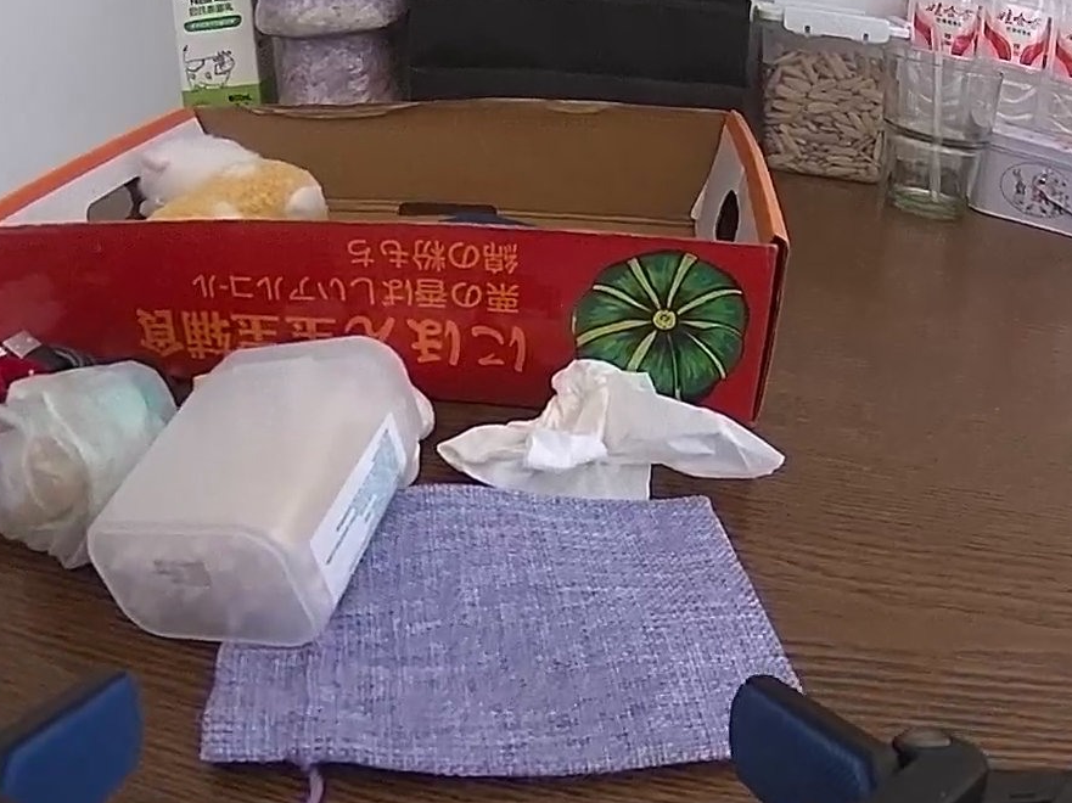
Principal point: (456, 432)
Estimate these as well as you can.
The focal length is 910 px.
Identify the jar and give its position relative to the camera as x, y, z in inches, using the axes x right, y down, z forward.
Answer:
(-1.8, 0.2, 8.6)
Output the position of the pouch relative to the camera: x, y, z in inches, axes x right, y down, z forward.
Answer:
(0.6, 1.7, 8.7)
